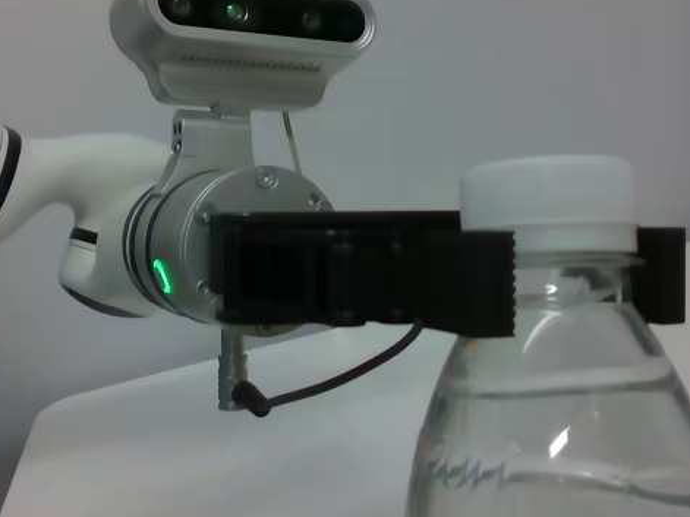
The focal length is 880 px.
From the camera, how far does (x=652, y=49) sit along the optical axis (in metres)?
0.747

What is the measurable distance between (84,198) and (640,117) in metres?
0.538

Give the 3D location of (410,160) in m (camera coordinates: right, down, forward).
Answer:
(0.056, -0.083, 0.748)

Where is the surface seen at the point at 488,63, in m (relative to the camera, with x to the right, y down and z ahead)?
(0.118, -0.161, 0.730)

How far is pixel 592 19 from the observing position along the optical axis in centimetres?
73.1

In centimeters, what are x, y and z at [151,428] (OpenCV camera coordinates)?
(-14.1, 12.4, 65.0)

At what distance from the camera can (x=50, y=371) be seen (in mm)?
733

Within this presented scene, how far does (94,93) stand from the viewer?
0.681m

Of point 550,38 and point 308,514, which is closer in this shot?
point 308,514

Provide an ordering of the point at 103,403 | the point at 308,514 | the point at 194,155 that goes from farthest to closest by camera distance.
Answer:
the point at 103,403 → the point at 308,514 → the point at 194,155

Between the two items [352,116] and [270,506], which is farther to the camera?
[352,116]

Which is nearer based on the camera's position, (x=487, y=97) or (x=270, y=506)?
(x=270, y=506)

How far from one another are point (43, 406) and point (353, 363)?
0.266 meters

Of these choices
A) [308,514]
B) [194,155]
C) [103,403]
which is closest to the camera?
[194,155]

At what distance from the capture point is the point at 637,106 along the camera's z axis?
0.762m

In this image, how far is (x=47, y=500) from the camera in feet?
1.919

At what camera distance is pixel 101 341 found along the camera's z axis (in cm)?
73.6

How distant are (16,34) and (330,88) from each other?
24.3 centimetres

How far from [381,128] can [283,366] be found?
0.697ft

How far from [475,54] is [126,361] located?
38.6 cm

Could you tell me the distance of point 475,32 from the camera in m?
0.720

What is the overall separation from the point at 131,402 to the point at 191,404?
0.058m

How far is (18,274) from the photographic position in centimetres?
70.5
